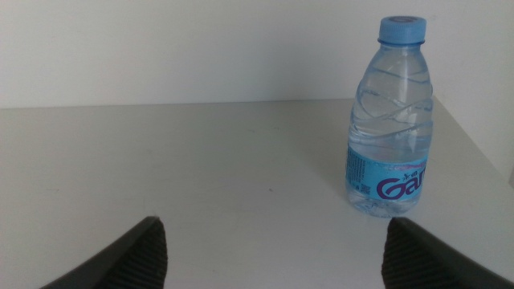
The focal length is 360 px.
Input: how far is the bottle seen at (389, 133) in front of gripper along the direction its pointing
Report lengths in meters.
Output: 0.173 meters.
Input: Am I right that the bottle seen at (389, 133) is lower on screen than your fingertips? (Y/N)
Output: N.
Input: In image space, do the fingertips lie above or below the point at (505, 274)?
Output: Above.
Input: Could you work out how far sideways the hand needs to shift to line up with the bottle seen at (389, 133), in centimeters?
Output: Right 9.8 centimeters.
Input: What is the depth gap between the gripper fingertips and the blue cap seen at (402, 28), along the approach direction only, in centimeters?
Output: 16.8 centimeters.
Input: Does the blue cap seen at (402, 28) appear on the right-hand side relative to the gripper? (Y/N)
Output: Y.
